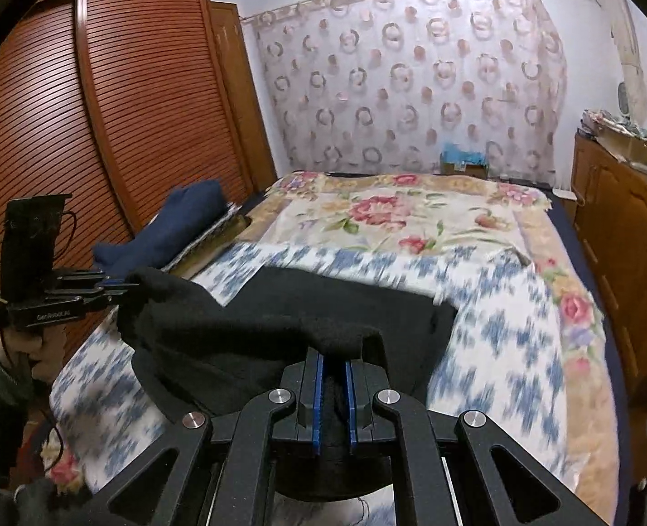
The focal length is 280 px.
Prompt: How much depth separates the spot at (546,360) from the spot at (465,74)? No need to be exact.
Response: Around 1.13 meters.

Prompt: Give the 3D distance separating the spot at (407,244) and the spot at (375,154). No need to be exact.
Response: Around 1.33 meters.

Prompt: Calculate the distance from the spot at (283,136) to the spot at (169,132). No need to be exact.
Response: Around 1.32 meters.

